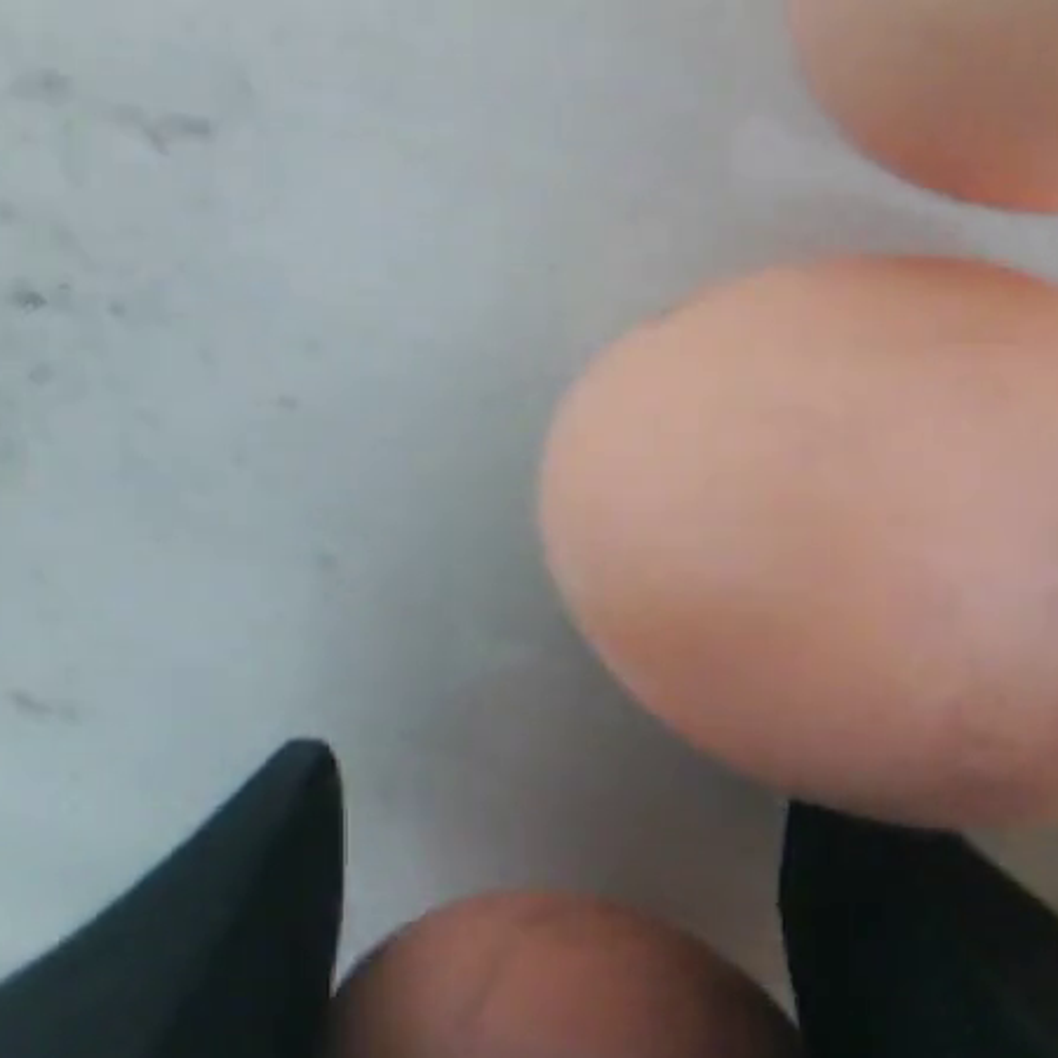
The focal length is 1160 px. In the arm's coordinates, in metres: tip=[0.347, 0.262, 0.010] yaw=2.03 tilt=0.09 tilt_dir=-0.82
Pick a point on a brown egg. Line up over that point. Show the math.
Brown egg: at (548, 1012)
Where the gripper would land: (577, 824)
Gap right in the image ~ 0.000 m
Gap up in the image ~ 0.004 m
Image right, in the arm's axes = (cos(yaw), sin(yaw)) = (cos(2.03), sin(2.03)) = (-0.443, 0.896)
Image up, in the arm's axes = (-sin(yaw), cos(yaw)) = (-0.896, -0.443)
Move = gap right * image right + gap up * image up = 0.000 * (-0.443, 0.896) + 0.004 * (-0.896, -0.443) = (-0.004, -0.002) m
Goal = tip + move = (0.347, 0.262) + (-0.004, -0.002) = (0.343, 0.260) m
Distance to move = sqrt((-0.004)**2 + (-0.002)**2) = 0.004 m
Already lined up (within 0.02 m)? 0.004 < 0.02, so yes
